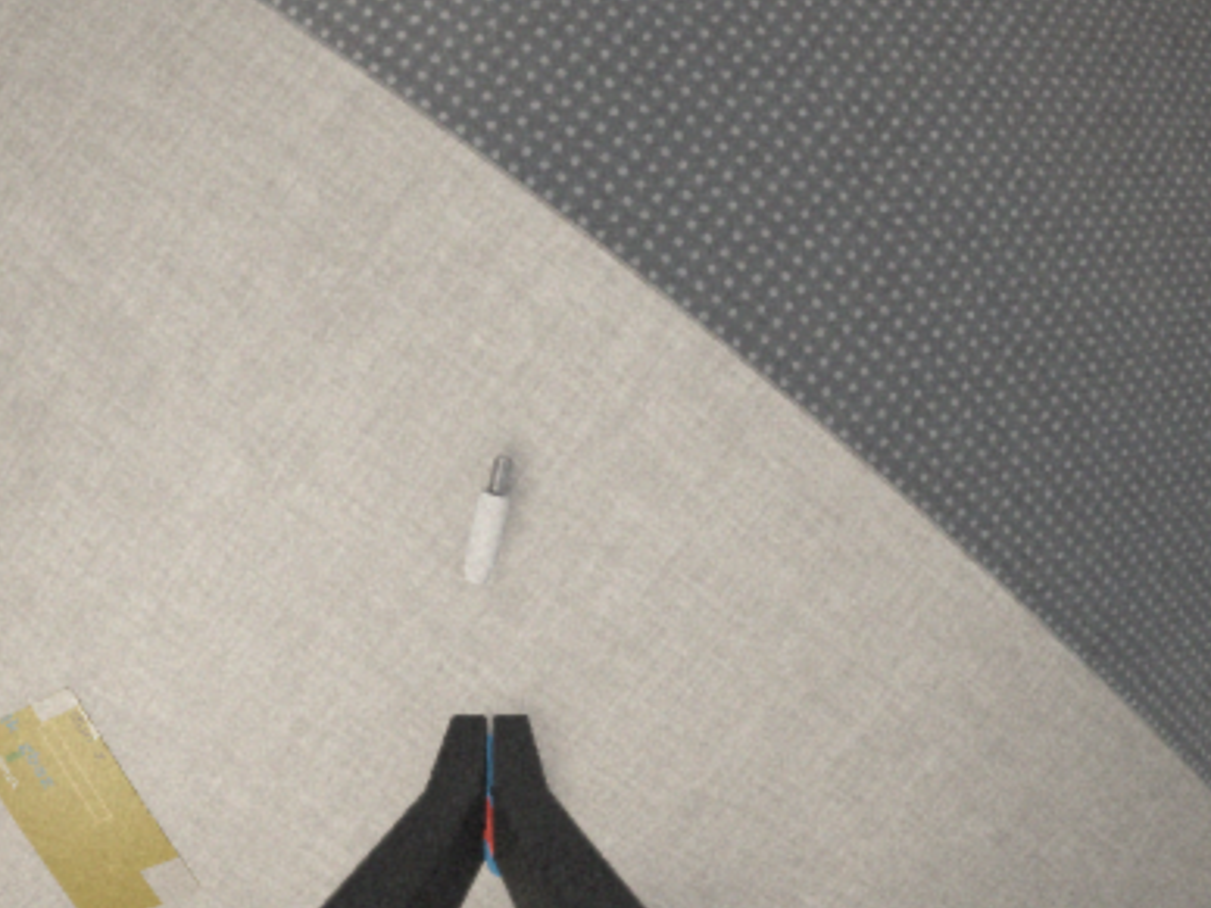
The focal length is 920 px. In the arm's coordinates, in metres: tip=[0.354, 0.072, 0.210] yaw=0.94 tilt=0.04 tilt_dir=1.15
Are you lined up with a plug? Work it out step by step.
Plug: pixel (488, 522)
Spot straight below the gripper: (482, 541)
Gap right in the picture: about 0.001 m
Gap up in the picture: about 0.005 m
Picture right, in the arm's axes = (cos(yaw), sin(yaw)) = (cos(0.94), sin(0.94)) = (0.590, 0.808)
Picture up, in the arm's axes = (-sin(yaw), cos(yaw)) = (-0.808, 0.590)
Move = gap right * picture right + gap up * picture up = 0.001 * (0.590, 0.808) + 0.005 * (-0.808, 0.590) = (-0.003, 0.004) m
Goal = tip + move = (0.354, 0.072) + (-0.003, 0.004) = (0.351, 0.076) m
Distance to move = sqrt((-0.003)^2 + 0.004^2) = 0.005 m
Lined up (within 0.02 m)? 0.005 < 0.02, so yes
